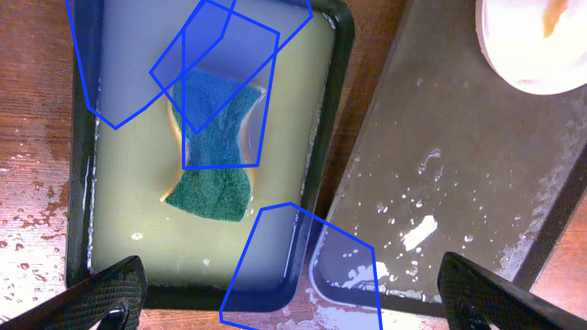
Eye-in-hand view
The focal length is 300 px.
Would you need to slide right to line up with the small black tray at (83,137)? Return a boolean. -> False
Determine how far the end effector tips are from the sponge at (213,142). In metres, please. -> Approx. 0.164m.
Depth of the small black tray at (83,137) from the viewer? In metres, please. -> Approx. 0.218m.
